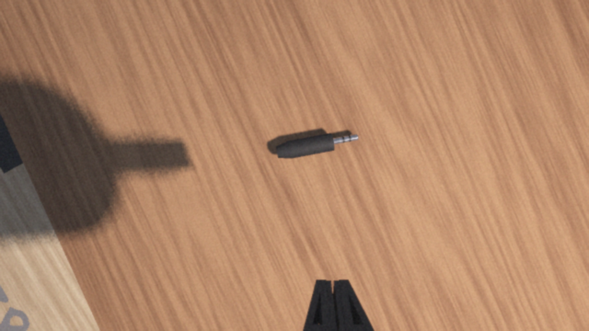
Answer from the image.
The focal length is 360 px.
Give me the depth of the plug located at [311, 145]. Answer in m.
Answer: 0.184
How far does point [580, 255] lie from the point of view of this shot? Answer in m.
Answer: 0.199
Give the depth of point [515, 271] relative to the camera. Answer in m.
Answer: 0.198
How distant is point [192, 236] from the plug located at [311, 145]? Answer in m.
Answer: 0.080
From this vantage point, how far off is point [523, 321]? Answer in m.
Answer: 0.198
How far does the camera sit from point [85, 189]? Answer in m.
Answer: 0.190
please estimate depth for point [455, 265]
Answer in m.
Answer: 0.197
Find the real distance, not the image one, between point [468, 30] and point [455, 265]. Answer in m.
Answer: 0.130
